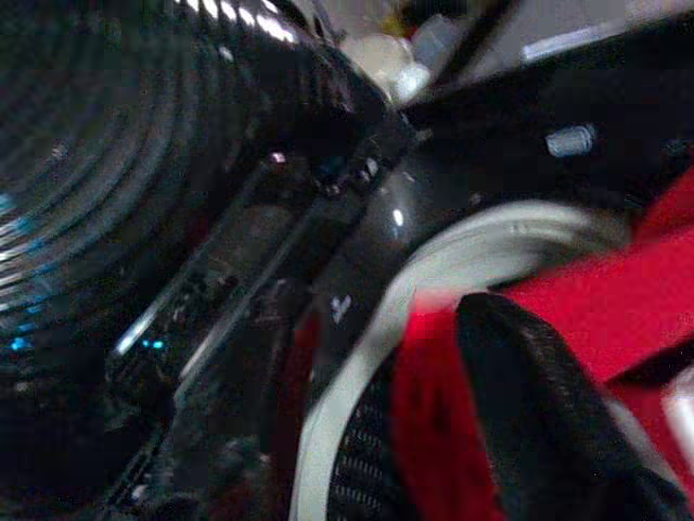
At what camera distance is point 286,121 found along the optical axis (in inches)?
15.63

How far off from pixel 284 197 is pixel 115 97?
16.7cm

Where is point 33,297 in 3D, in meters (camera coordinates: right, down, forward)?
(-0.252, 0.029, 0.347)

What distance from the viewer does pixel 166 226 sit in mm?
380

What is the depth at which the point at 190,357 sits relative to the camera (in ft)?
1.30

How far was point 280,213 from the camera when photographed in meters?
0.41

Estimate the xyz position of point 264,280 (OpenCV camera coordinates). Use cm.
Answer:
(-8.1, 1.8, 41.1)

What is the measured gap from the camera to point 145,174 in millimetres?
375

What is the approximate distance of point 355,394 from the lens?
1.716 feet

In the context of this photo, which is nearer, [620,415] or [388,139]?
[620,415]

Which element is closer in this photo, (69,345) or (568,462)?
(568,462)

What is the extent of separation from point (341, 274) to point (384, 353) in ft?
0.37

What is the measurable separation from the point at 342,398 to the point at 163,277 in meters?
0.26

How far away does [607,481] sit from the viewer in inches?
2.24

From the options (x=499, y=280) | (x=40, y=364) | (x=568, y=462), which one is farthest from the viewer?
(x=499, y=280)

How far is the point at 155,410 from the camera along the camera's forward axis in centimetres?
39.3

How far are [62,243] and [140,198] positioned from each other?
0.235ft

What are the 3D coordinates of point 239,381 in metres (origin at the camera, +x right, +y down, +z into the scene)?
(-0.017, 0.018, 0.067)

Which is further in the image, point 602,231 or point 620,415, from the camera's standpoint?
point 602,231

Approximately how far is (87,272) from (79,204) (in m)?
0.06

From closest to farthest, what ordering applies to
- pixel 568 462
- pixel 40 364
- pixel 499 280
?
pixel 568 462 < pixel 40 364 < pixel 499 280

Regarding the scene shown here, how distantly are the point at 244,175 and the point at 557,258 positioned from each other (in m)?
0.32

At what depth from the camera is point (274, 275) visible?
41.5cm
